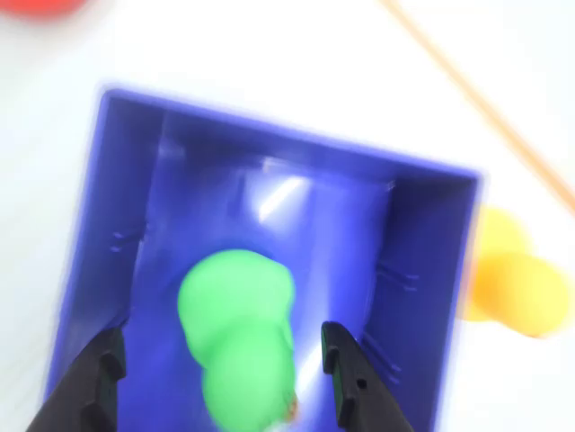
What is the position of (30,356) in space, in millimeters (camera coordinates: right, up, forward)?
(-105, -54, 141)

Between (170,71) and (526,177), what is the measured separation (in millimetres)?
222

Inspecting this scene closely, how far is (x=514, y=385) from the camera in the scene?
0.179 m

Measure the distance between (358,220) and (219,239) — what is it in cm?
7.7

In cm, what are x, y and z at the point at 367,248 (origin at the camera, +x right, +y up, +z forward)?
(5.8, -0.7, 17.2)

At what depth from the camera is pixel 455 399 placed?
0.171 m

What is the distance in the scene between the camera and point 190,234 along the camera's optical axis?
161 millimetres

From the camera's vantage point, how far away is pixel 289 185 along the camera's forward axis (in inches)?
6.70

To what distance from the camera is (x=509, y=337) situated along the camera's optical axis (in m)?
0.184

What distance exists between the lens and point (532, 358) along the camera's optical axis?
0.184 m

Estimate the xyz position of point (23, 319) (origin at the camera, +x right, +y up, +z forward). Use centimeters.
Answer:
(-10.9, -3.8, 14.3)

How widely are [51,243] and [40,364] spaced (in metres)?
0.056

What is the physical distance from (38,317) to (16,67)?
13.1 centimetres

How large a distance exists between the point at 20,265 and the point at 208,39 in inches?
6.00

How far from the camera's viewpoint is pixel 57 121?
16.1 cm

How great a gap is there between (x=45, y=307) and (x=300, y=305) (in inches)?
4.83

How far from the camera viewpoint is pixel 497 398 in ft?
0.575

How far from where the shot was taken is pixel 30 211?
0.499ft
